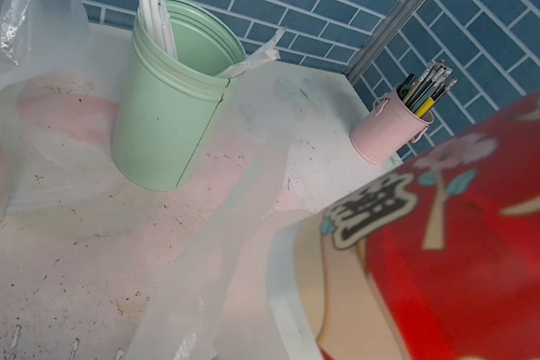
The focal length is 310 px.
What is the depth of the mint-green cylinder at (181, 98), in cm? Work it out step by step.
Real span ≈ 9.4 cm
Edges: (125, 83), (221, 110)
Span in pixels = sqrt((221 - 125)^2 + (110 - 83)^2) = 100 px
Depth = focal length * real span / span in pixels = 310 * 9.4 / 100 = 29.1 cm
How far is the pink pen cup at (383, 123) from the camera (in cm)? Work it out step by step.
Real span ≈ 8.9 cm
Edges: (370, 112), (407, 142)
Span in pixels = sqrt((407 - 370)^2 + (142 - 112)^2) = 48 px
Depth = focal length * real span / span in pixels = 310 * 8.9 / 48 = 57.5 cm
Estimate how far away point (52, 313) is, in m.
0.264
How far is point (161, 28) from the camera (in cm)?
26.3
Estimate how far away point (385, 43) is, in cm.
77.2
